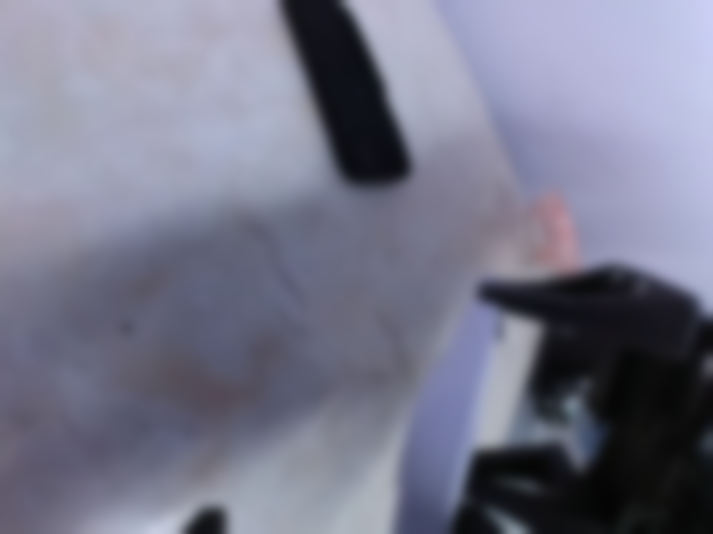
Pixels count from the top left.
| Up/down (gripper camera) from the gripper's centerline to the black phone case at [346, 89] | up |
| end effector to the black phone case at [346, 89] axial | 10 inches |
